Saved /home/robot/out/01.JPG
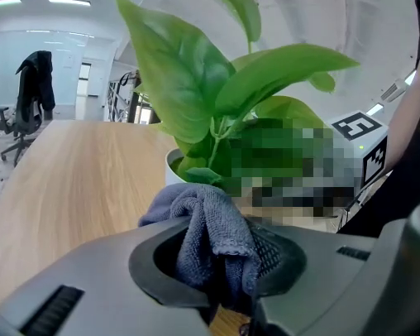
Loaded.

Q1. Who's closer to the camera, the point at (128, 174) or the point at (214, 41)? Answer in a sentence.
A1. Out of the point at (128, 174) and the point at (214, 41), closest to the camera is the point at (128, 174).

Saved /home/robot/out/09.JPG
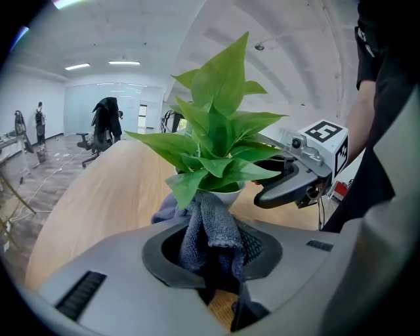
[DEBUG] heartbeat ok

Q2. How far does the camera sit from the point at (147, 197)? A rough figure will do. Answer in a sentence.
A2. The point at (147, 197) sits 19 cm from the camera.

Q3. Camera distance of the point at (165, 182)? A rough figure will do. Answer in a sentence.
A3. Seen from the camera, the point at (165, 182) lies at a depth of 26 cm.

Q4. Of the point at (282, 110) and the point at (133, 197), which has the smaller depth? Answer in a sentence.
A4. Of the point at (282, 110) and the point at (133, 197), nearest the camera position is the point at (133, 197).

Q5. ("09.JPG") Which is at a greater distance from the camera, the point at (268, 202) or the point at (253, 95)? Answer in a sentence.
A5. When the point at (268, 202) and the point at (253, 95) are compared by camera distance, the farther is the point at (253, 95).

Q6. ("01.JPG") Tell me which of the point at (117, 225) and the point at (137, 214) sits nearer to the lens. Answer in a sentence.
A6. Comparing the point at (117, 225) and the point at (137, 214), the smaller distance from the camera belongs to the point at (117, 225).

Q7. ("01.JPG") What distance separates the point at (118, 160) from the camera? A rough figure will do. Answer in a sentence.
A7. Judging by eye, the point at (118, 160) is 27 cm from the camera.

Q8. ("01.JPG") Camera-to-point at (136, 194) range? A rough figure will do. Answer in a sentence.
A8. The camera sees the point at (136, 194) at a depth of 21 cm.

